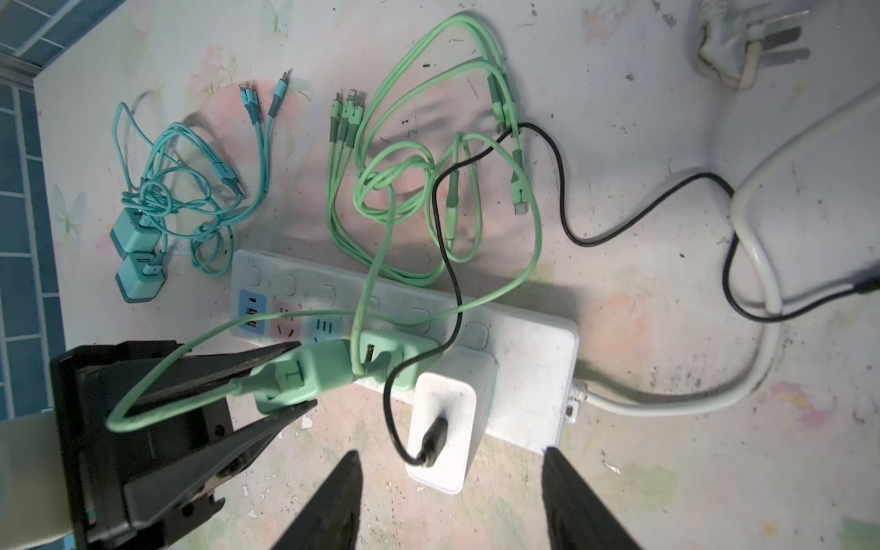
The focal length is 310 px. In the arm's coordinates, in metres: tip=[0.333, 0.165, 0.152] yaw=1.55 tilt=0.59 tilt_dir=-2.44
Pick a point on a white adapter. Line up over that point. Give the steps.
White adapter: at (456, 386)
Going straight down, the gripper lands at: (514, 368)
Gap right in the image ~ -0.016 m
Gap up in the image ~ 0.005 m, ignoring height (the point only appears below the landing spot because of the viewpoint)
Image right, in the arm's axes = (cos(yaw), sin(yaw)) = (cos(1.55), sin(1.55)) = (0.021, 1.000)
Image up, in the arm's axes = (-sin(yaw), cos(yaw)) = (-1.000, 0.021)
Move = gap right * image right + gap up * image up = -0.016 * (0.021, 1.000) + 0.005 * (-1.000, 0.021) = (-0.005, -0.016) m
Target = tip + move = (0.333, 0.165) + (-0.005, -0.016) = (0.328, 0.149) m
Distance to move = sqrt((-0.005)**2 + (-0.016)**2) = 0.017 m
Lined up before moving (within 0.02 m)? 0.017 < 0.02, so yes
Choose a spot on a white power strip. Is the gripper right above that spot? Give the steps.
White power strip: at (533, 342)
Going straight down, the gripper lands at: (514, 368)
Gap right in the image ~ 0.011 m
Gap up in the image ~ 0.016 m
Image right, in the arm's axes = (cos(yaw), sin(yaw)) = (cos(1.55), sin(1.55)) = (0.021, 1.000)
Image up, in the arm's axes = (-sin(yaw), cos(yaw)) = (-1.000, 0.021)
Move = gap right * image right + gap up * image up = 0.011 * (0.021, 1.000) + 0.016 * (-1.000, 0.021) = (-0.016, 0.011) m
Target = tip + move = (0.333, 0.165) + (-0.016, 0.011) = (0.317, 0.176) m
Distance to move = sqrt((-0.016)**2 + 0.011**2) = 0.019 m
Lined up (within 0.02 m)? 0.019 < 0.02, so yes
